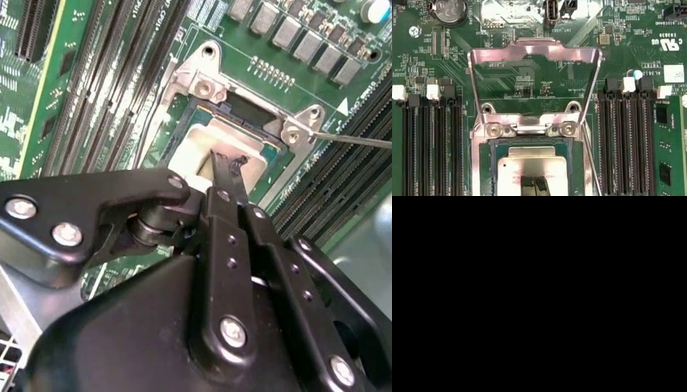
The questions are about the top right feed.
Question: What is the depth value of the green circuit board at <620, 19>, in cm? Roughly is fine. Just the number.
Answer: 18

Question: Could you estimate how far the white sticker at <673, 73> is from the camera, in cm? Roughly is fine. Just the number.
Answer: 17

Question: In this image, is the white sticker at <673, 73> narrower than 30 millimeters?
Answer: Yes.

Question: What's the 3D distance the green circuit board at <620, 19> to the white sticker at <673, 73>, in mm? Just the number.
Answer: 50

